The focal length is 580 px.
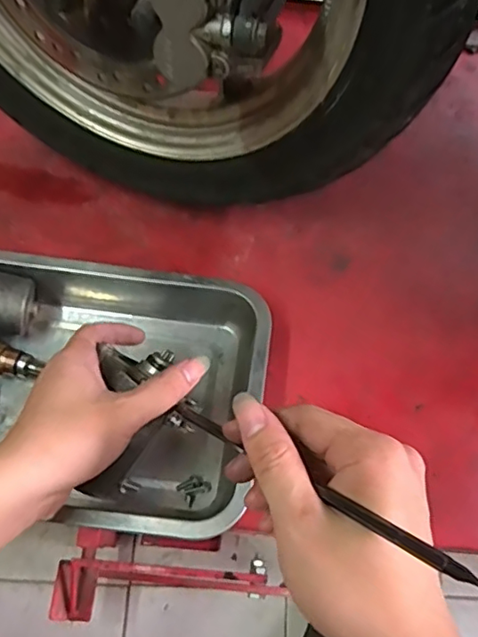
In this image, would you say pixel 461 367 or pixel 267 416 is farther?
pixel 461 367

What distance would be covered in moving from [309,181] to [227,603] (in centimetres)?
54.1

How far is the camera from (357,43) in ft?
1.222

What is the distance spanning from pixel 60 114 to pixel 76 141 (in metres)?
0.027

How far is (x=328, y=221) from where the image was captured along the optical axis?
572 mm

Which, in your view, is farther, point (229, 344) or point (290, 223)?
point (290, 223)

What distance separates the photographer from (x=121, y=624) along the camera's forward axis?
71.1 centimetres

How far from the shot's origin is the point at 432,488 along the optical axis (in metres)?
0.467

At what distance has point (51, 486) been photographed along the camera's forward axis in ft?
1.021

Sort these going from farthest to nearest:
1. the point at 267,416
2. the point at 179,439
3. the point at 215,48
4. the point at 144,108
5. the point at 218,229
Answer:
the point at 218,229 > the point at 144,108 > the point at 179,439 > the point at 215,48 > the point at 267,416

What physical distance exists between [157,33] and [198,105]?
164 millimetres

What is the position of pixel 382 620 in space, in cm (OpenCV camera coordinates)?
(5.7, 12.1, 22.6)

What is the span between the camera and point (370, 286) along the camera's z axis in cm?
54.4

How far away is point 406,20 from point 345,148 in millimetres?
100

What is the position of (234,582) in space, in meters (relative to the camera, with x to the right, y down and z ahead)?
(-0.005, 0.276, 0.597)

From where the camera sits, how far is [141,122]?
516mm

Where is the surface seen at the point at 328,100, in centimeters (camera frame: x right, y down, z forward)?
(6.2, -15.1, 41.0)

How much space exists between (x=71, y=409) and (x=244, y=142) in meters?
0.257

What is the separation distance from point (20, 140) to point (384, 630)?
1.826ft

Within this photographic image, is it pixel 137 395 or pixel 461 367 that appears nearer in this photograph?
pixel 137 395

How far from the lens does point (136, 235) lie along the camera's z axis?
0.563 m

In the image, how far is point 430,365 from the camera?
51.4 cm

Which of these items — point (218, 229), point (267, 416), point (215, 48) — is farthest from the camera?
point (218, 229)
